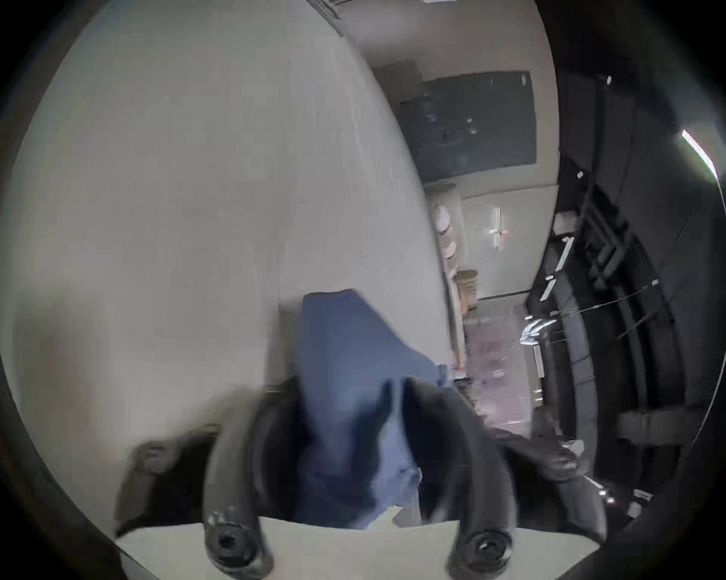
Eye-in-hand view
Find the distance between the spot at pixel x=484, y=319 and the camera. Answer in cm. That's 648.4 cm.
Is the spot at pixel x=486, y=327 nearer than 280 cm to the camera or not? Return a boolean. false
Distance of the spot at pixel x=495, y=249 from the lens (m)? 3.794 m, roughly.
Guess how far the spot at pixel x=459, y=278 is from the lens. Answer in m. 4.523 m, roughly.
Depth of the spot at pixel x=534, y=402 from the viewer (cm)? About 412.2 cm from the camera.
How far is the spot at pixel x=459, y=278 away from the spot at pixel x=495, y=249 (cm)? The distance is about 105.6 cm.
